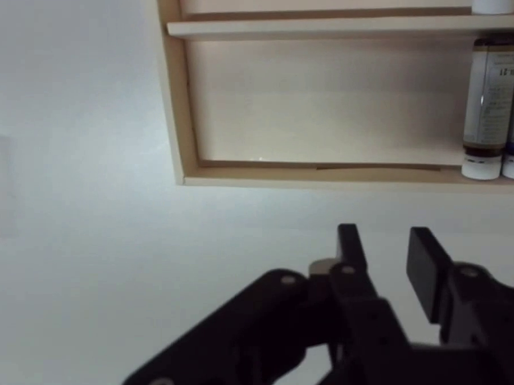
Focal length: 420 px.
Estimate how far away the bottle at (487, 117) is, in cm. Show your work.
Real span ≈ 7.8 cm
Edges: (481, 179), (497, 39)
Span in the image = √((497 − 481)² + (179 − 39)²) = 141 px
Depth = focal length × real span ÷ span in the image = 420 × 7.8 ÷ 141 = 23.2 cm
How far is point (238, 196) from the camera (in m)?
0.30
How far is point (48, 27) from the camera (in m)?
0.26
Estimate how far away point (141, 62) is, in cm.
26.6
